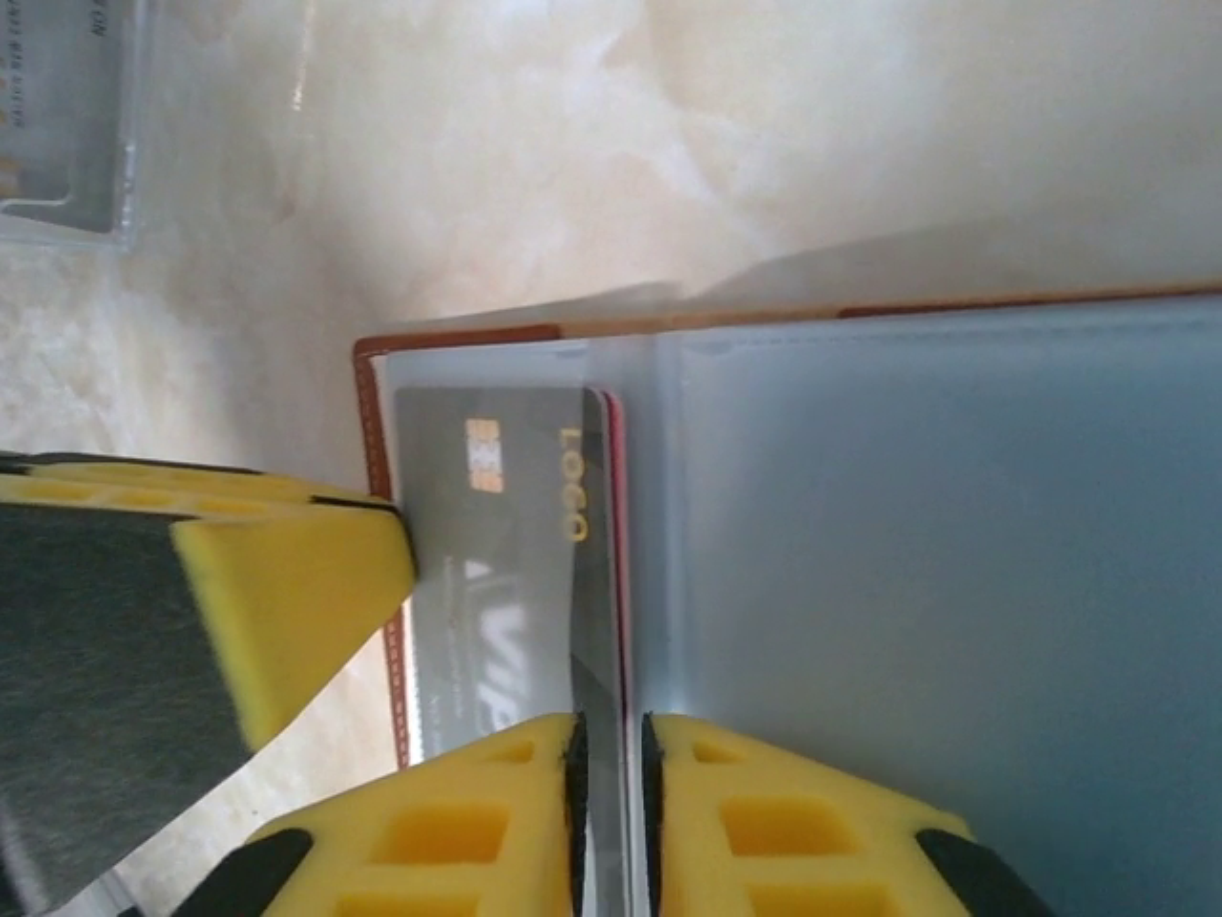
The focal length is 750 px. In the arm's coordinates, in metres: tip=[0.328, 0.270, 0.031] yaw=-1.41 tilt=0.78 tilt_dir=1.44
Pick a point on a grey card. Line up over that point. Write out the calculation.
Grey card: pixel (506, 574)
Where the gripper would land: (621, 747)
Offset right in the picture ~ -0.026 m
Offset up in the picture ~ 0.015 m
Picture right, in the arm's axes = (cos(yaw), sin(yaw)) = (cos(-1.41), sin(-1.41)) = (0.160, -0.987)
Picture up, in the arm's axes = (-sin(yaw), cos(yaw)) = (0.987, 0.160)
Move = offset right * picture right + offset up * picture up = -0.026 * (0.160, -0.987) + 0.015 * (0.987, 0.160) = (0.011, 0.028) m
New position = tip + move = (0.328, 0.270) + (0.011, 0.028) = (0.339, 0.298) m
Length of the move = sqrt(0.011**2 + 0.028**2) = 0.030 m
Lined up to begin with (within 0.02 m)? 0.030 >= 0.02, so no
